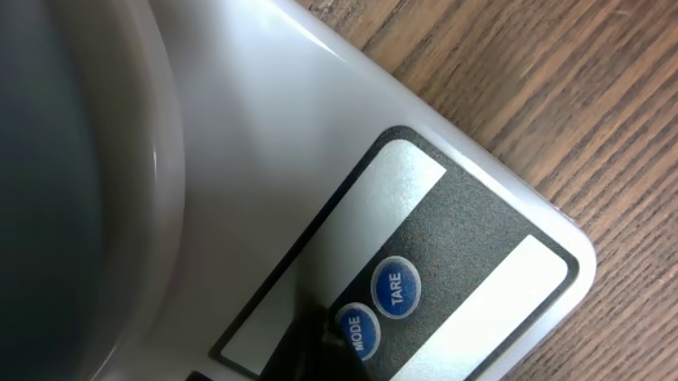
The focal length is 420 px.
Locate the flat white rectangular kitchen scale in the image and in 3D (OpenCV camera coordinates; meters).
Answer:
[296, 128], at (-0.009, -0.012, 0.084)

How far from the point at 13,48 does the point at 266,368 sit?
0.238ft

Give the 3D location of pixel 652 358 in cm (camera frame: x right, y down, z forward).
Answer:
(8.4, 4.5, 11.5)

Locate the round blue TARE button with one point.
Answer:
(394,287)

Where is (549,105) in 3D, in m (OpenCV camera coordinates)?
(0.050, -0.020, 0.101)

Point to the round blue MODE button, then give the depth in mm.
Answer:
(358, 331), 97 mm

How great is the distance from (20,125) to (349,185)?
2.51 inches

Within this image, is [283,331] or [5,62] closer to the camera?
[5,62]

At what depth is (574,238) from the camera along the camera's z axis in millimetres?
93

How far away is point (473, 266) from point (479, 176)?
20 mm

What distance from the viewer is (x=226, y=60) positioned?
3.09 inches

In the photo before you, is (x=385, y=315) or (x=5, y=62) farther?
(x=385, y=315)

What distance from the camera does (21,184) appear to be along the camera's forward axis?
0.08 meters

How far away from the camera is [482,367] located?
101mm

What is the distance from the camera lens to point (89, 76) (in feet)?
0.24

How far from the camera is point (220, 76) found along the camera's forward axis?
79 millimetres

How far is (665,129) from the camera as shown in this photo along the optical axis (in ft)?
0.33

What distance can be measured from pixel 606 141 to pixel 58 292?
0.417ft

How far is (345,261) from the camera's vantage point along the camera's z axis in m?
0.09
